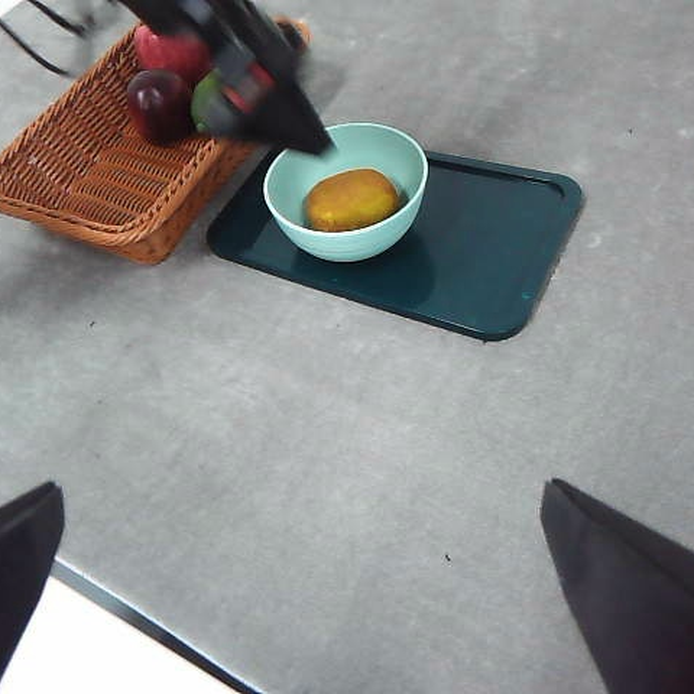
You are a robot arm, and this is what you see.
The distance between the camera and the dark tray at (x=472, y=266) comes out to 47 centimetres.
The dark tray is positioned to the gripper's right.
